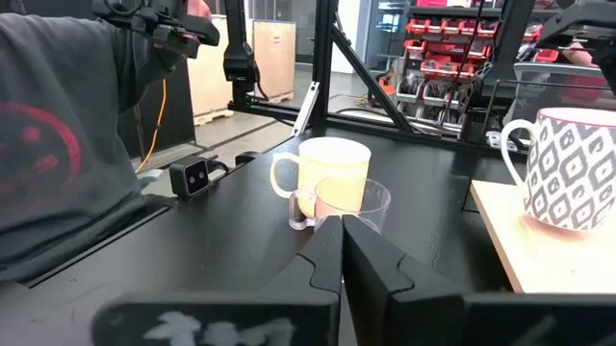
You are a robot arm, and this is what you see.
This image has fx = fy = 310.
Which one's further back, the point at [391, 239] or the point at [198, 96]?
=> It would be the point at [198, 96].
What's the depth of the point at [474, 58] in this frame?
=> Close to 204.8 centimeters.
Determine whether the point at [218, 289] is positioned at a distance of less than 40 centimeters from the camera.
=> yes
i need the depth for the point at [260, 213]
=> Somewhere near 40.8 centimeters.
